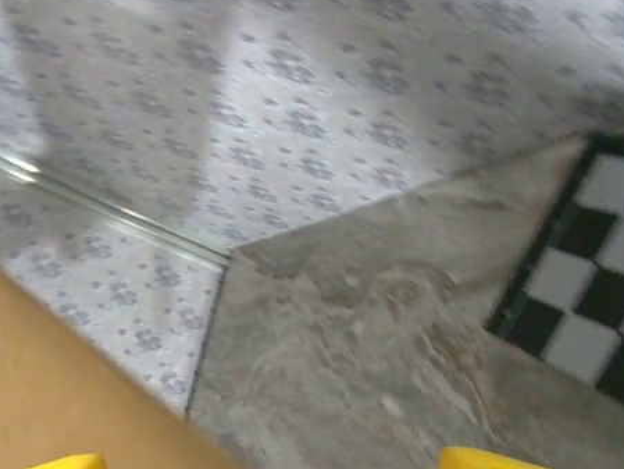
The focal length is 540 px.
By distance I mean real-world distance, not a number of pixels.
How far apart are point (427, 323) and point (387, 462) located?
0.471 feet

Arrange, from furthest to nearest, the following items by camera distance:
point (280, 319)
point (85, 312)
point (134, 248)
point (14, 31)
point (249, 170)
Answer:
point (134, 248) > point (85, 312) > point (280, 319) > point (249, 170) > point (14, 31)

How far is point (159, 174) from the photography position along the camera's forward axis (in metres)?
0.76

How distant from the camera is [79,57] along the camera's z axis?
0.55m

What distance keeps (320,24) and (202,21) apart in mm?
103

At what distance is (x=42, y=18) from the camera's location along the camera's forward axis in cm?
50.2

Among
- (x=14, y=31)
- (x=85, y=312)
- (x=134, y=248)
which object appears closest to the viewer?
(x=14, y=31)

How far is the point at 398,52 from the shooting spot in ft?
1.52

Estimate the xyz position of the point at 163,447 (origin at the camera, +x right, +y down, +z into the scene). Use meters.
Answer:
(-0.050, 0.071, 0.174)

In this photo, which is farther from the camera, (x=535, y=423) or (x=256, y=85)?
(x=256, y=85)

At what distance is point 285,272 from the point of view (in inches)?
31.81

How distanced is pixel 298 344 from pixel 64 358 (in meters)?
0.55

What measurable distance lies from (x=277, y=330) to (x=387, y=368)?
226 mm

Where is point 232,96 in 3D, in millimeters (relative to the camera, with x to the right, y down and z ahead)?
(-82, -140, 559)

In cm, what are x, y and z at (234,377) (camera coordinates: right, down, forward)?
(-11.8, 21.6, 80.2)

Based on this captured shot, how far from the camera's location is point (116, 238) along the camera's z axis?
879mm

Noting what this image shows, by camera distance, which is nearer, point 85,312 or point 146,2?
point 146,2

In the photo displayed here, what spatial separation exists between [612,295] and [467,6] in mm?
229

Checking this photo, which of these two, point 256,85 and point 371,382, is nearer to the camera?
point 256,85

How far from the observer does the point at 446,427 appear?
0.49 meters

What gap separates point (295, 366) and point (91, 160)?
0.41 metres

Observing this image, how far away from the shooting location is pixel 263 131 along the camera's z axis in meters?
0.61

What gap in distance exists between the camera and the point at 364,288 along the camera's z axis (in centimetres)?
65.5
